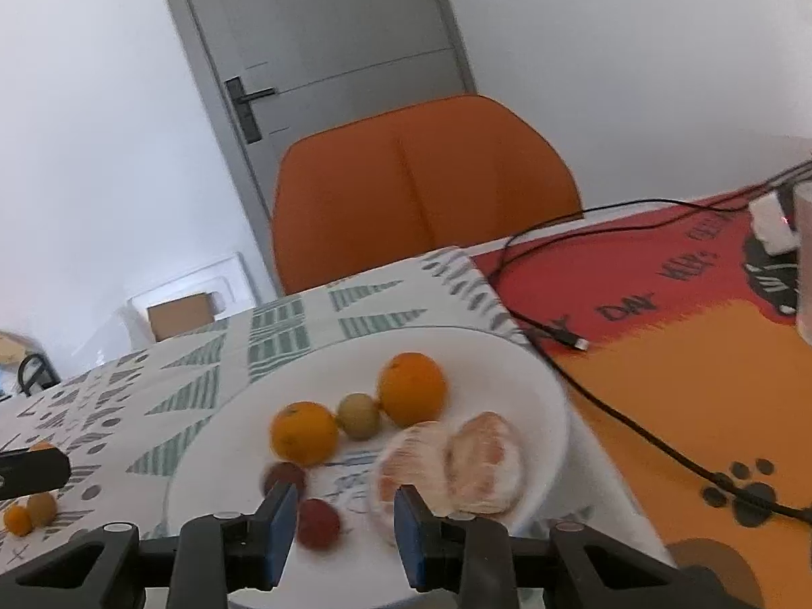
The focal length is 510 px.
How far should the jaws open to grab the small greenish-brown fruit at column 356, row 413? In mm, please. 25
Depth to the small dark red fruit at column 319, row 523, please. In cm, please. 22.3
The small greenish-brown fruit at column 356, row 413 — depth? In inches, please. 11.2
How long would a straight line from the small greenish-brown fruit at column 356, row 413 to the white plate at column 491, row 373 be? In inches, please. 3.1
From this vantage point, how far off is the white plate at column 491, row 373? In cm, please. 26.8
